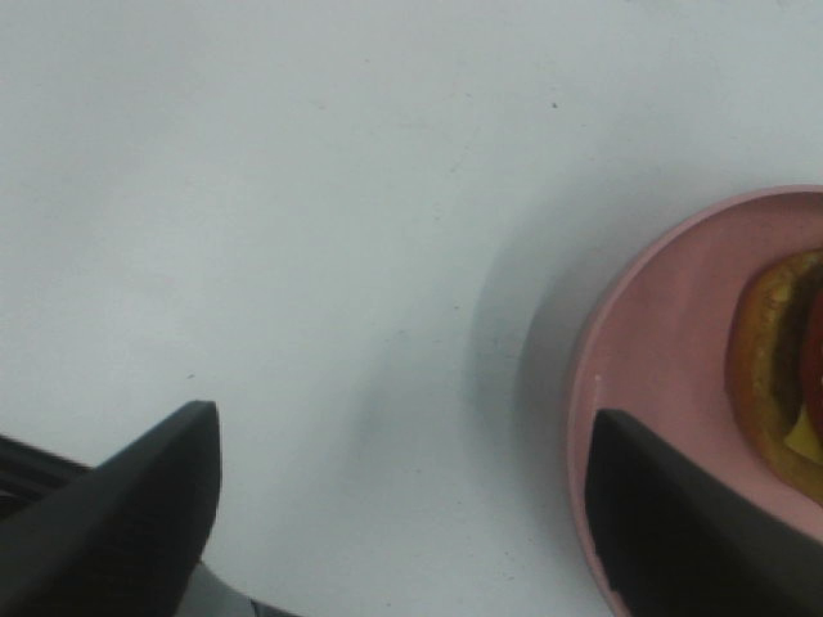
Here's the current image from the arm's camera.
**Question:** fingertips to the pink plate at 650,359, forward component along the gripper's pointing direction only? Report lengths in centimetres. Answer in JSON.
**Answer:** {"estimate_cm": 12.2}

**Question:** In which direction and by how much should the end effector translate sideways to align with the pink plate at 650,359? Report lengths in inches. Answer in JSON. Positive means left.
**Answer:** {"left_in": -3.8}

